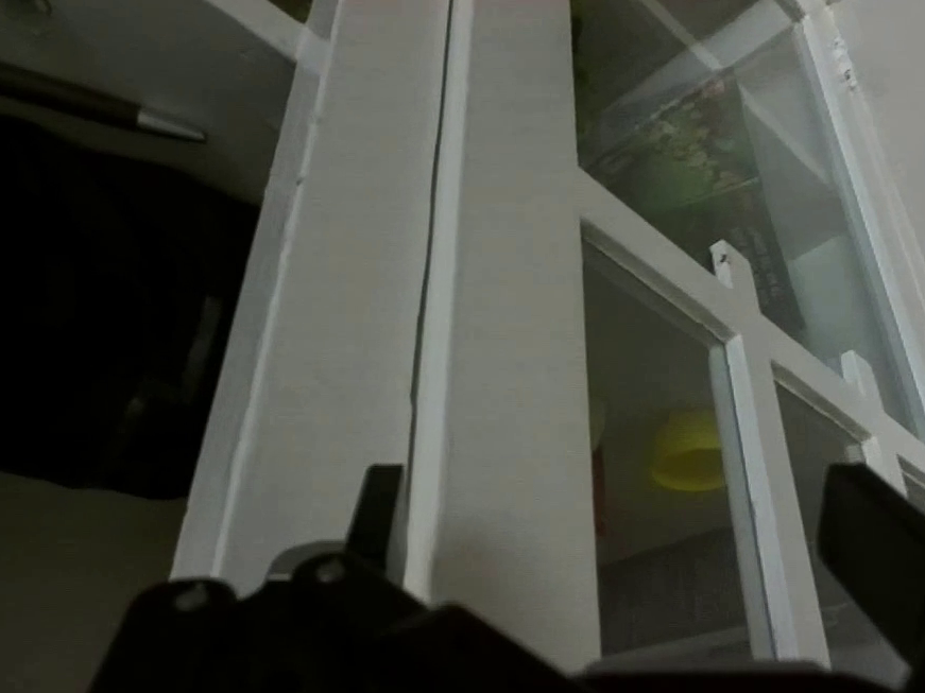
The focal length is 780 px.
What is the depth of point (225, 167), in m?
0.316
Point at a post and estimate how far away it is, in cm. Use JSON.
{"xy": [348, 266], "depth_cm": 21.0}
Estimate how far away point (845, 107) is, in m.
0.755
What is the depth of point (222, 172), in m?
0.318
